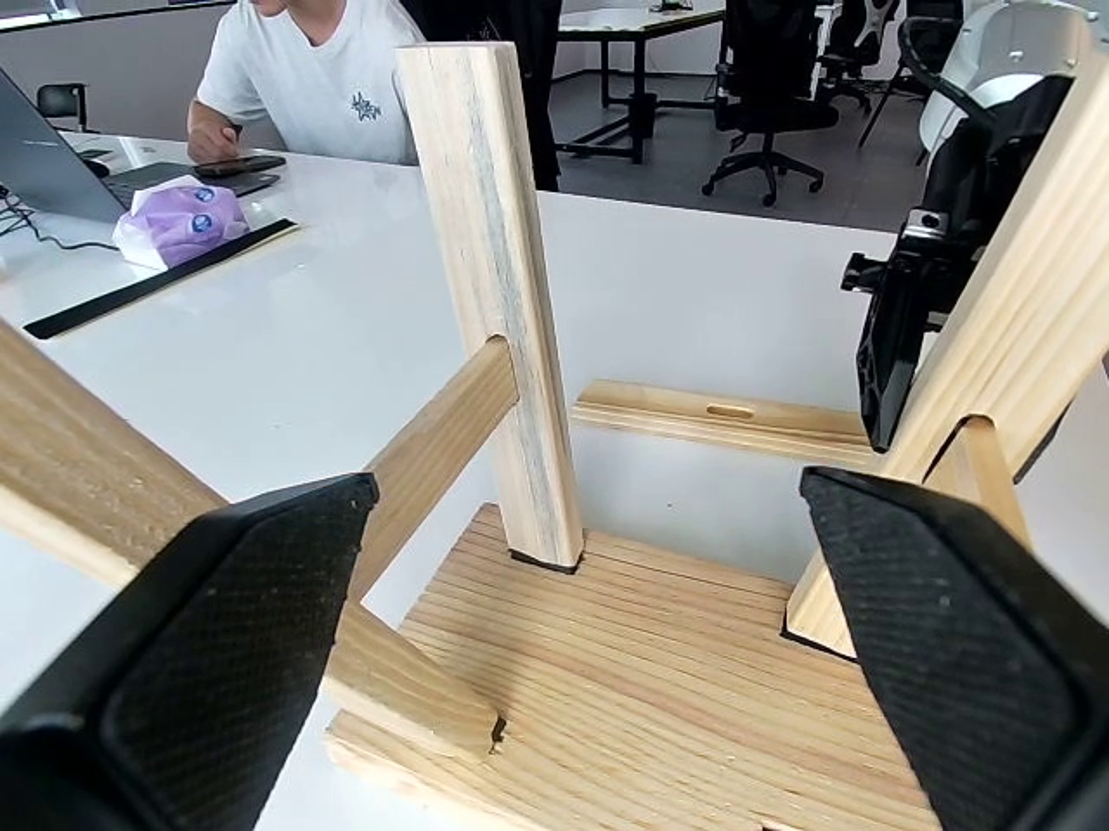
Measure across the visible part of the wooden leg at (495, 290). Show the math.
True size ≈ 20.9 cm
Endpoints: (455, 45), (541, 561)
Size in the image = √((541 - 455)² + (561 - 45)²) = 523 px
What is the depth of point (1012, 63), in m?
0.224
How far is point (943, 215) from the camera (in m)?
0.209
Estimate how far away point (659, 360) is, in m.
0.444
